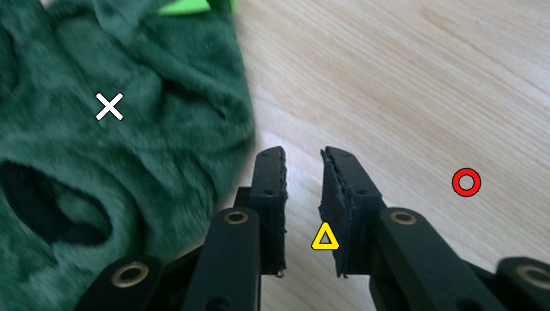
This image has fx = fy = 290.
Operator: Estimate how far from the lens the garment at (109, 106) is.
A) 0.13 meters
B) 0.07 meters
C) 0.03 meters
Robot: A
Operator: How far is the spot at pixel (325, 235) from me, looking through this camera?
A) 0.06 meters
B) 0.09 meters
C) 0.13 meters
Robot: C
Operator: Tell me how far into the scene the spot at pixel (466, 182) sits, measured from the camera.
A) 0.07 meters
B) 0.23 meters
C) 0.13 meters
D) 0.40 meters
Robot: C
